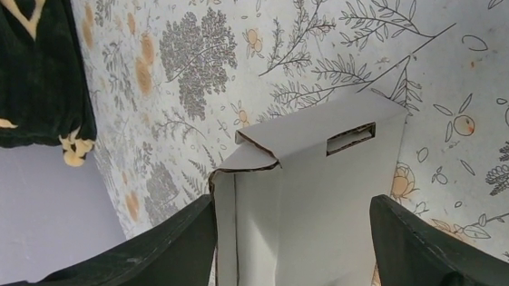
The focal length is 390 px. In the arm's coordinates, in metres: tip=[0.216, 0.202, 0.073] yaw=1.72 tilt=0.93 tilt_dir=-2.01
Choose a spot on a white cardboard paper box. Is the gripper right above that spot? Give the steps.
White cardboard paper box: at (295, 184)
Going straight down, the gripper lands at: (311, 197)
Error right in the picture ≈ -0.002 m
Error up in the picture ≈ 0.007 m
Picture right, in the arm's axes = (cos(yaw), sin(yaw)) = (cos(1.72), sin(1.72)) = (-0.149, 0.989)
Picture up, in the arm's axes = (-sin(yaw), cos(yaw)) = (-0.989, -0.149)
Move = error right * picture right + error up * picture up = -0.002 * (-0.149, 0.989) + 0.007 * (-0.989, -0.149) = (-0.007, -0.003) m
New position = tip + move = (0.216, 0.202) + (-0.007, -0.003) = (0.209, 0.199) m
Length of the move = sqrt((-0.007)^2 + (-0.003)^2) = 0.008 m
Lined up (within 0.02 m)? 0.008 < 0.02, so yes
